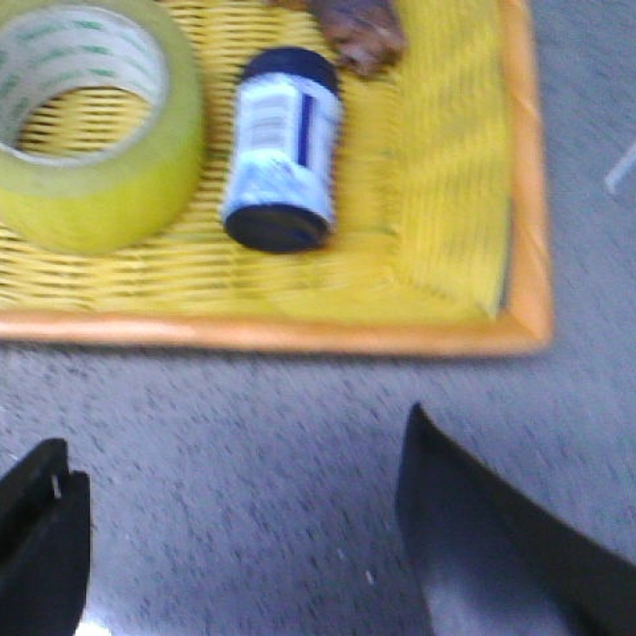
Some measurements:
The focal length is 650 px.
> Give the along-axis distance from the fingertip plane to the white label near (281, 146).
0.173 m
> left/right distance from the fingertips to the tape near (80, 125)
left by 0.078 m
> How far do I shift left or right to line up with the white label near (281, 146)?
right by 0.018 m
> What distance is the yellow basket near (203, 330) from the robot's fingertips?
0.109 m
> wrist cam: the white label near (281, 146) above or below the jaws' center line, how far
up by 0.037 m
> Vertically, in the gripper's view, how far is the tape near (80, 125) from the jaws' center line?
up by 0.039 m
